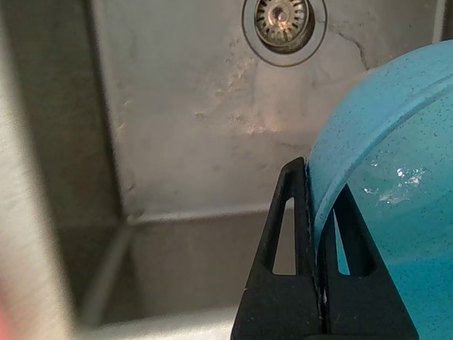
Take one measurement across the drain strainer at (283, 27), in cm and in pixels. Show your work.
True size ≈ 11.7 cm
Edges: (243, 27), (324, 27)
Size in the image = 324 − 243 = 81 px
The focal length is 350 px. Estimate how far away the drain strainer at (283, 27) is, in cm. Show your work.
Distance from the camera = focal length × true size / size in the image = 350 × 11.7 / 81 = 50.6 cm
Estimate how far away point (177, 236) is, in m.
0.459
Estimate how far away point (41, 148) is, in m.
0.256
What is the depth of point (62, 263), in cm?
27.7
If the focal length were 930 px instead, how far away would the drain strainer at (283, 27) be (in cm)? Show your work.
Distance from the camera = focal length × true size / size in the image = 930 × 11.7 / 81 = 134.3 cm
